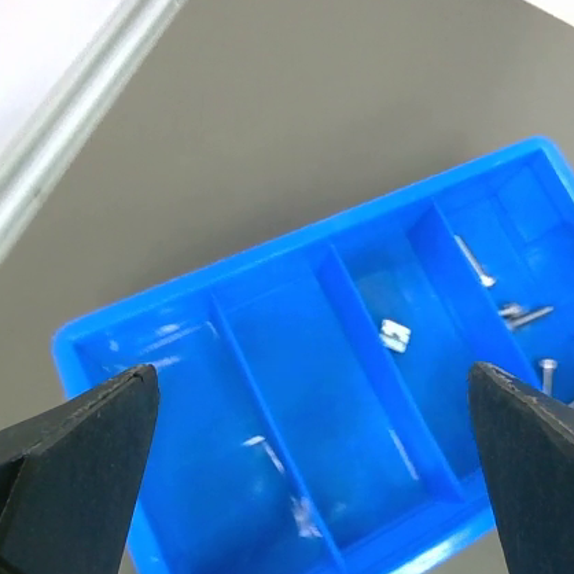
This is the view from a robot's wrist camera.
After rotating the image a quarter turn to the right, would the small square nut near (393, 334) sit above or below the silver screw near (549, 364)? above
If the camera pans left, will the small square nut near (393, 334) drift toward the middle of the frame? no
